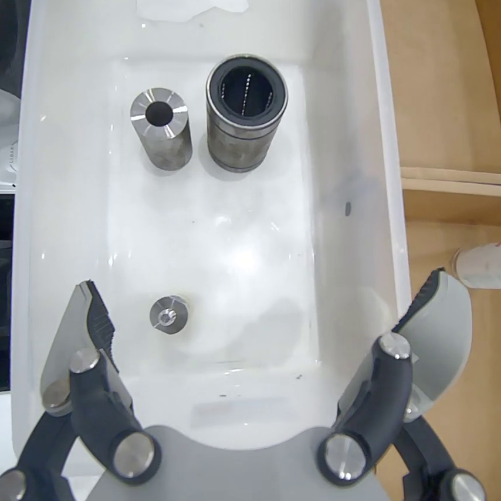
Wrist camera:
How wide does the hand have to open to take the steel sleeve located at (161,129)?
roughly 3.7 cm
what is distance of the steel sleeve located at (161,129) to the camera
About 18.5 cm from the camera.
